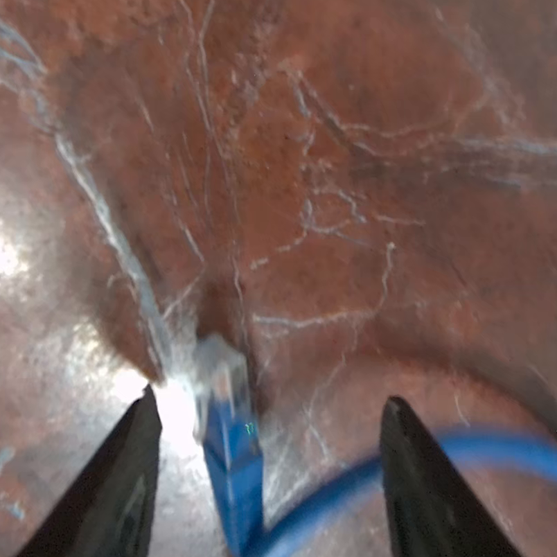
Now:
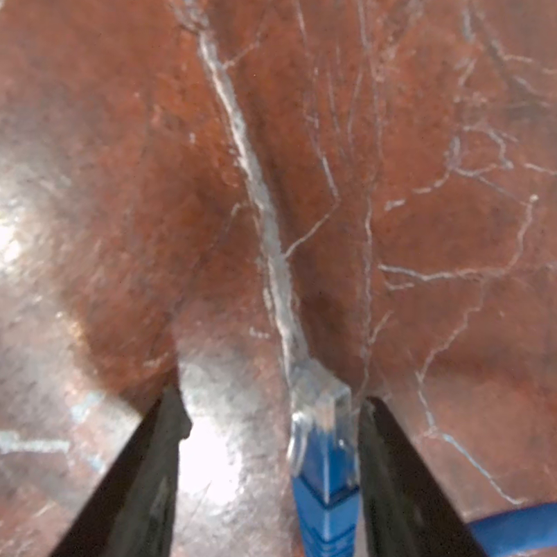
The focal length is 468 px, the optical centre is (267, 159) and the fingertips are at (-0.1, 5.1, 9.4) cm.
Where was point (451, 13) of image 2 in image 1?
[285, 94]
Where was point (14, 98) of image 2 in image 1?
out of view
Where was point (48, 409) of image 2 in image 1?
out of view
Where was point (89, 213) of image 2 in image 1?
out of view
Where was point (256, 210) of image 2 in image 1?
[130, 279]
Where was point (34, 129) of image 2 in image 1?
out of view
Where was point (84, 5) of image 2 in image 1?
out of view
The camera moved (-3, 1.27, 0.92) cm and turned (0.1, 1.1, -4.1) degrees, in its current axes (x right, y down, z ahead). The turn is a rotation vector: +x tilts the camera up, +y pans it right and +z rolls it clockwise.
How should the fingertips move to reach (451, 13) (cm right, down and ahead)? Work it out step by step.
In image 1: (285, 94)
Lens distortion: small
With the camera's turn undone = (285, 94) rotated by (-0.1, -1.1, 4.1) degrees = (281, 96)
Disparity in x = 281 - 451 = -170 px
Pixels from centre = 281 - 267 = 14 px
Depth = (focal length × move right - pixels from centre × move ahead) / disparity = (468 × (-3) - 14 × 0.92) / (-170) = (-1404 - 12.88) / (-170) = -1416.88 / (-170) = 8.3 cm
Right of the camera ≈ 3.3 cm
Down from the camera ≈ -2.4 cm
From the fingertips = (right, down, depth) - fingertips = (3.3, -2.4, 8.3) - (-0.1, 5.1, 9.4) = (3.4, -7.5, -1.1) cm
Would the fingertips close on that exact spot? no
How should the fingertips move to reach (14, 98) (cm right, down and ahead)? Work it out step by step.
In image 1: out of view, so can't triangulate
Depth by eye ≈ 7.7 cm
Right of the camera = (x - centre x) × depth / focal length = (14 - 267) × 7.7 / 468 = -4.2 cm
Down from the camera = (y - centre y) × depth / focal length = (98 - 159) × 7.7 / 468 = -1.0 cm
From the fingertips = (right, down, depth) - fingertips = (-4.2, -1.0, 7.7) - (-0.1, 5.1, 9.4) = (-4.1, -6.1, -1.7) cm
Would the fingertips close on that exact spot? no
